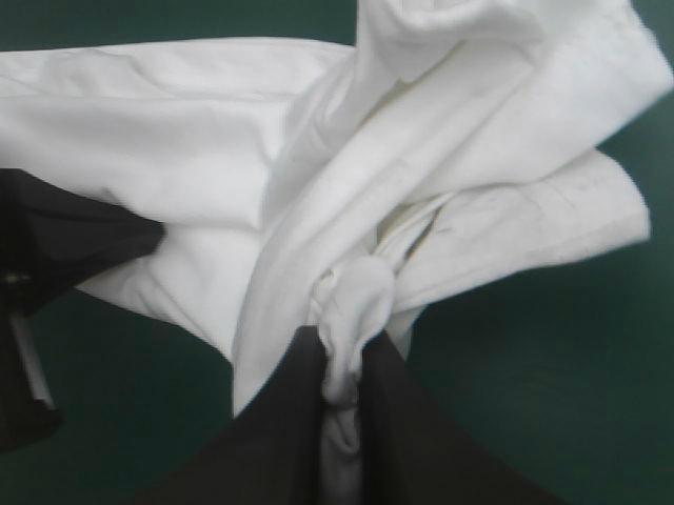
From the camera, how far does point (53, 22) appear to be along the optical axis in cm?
32.3

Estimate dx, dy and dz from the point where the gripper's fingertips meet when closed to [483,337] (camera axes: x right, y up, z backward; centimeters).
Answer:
(5.7, -1.1, -8.4)

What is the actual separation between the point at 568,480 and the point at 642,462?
0.027 metres

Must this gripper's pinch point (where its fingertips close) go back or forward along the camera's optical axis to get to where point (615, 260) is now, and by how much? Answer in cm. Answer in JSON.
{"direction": "forward", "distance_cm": 6.2}

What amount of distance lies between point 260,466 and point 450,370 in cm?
15.9

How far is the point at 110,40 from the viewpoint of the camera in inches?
11.81

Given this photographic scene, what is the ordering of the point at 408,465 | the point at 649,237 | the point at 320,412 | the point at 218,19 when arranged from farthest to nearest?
the point at 218,19, the point at 649,237, the point at 320,412, the point at 408,465

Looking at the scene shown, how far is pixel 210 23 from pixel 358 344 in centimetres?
21.8

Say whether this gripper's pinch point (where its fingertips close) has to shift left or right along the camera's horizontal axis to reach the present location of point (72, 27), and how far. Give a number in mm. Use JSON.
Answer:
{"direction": "left", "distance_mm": 159}

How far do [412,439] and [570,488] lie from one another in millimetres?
157

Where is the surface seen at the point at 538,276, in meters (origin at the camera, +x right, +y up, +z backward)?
(0.076, -0.018, -0.196)

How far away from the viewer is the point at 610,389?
0.187 m

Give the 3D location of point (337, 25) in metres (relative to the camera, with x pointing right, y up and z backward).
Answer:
(0.001, 0.091, -0.234)

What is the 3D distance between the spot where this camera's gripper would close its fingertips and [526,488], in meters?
0.063

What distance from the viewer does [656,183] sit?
0.584 ft

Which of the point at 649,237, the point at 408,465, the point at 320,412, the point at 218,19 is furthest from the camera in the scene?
the point at 218,19

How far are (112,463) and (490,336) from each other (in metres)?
0.222

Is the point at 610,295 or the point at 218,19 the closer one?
the point at 610,295

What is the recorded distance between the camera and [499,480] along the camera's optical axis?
0.212 ft

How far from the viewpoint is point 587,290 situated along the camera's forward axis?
0.621 feet

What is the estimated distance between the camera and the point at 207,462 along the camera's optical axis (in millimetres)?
68

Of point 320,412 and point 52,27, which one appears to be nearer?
point 320,412

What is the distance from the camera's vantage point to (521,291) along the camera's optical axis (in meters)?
0.199

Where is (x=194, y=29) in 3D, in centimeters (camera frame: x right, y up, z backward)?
(-7.3, 10.3, -27.2)

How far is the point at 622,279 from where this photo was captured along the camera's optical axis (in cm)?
18.4

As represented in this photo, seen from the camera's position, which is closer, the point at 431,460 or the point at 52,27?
the point at 431,460
